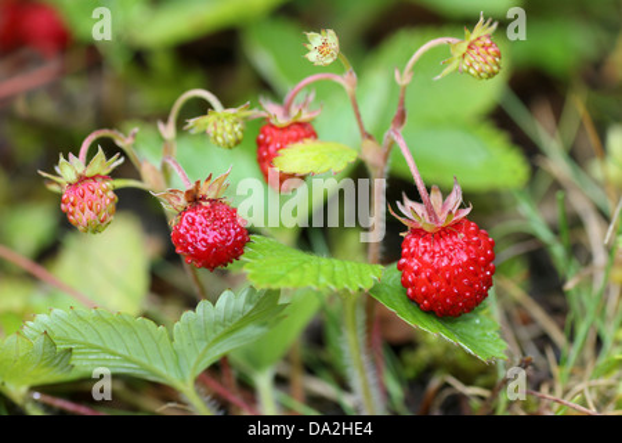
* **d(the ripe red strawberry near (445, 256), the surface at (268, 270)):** 1.0 in
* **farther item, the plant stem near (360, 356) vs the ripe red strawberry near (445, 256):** The plant stem
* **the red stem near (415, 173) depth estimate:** 5.7 in
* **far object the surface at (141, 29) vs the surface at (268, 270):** The surface at (141, 29)
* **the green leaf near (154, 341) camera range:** 6.0 in
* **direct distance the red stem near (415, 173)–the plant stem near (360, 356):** 1.4 in
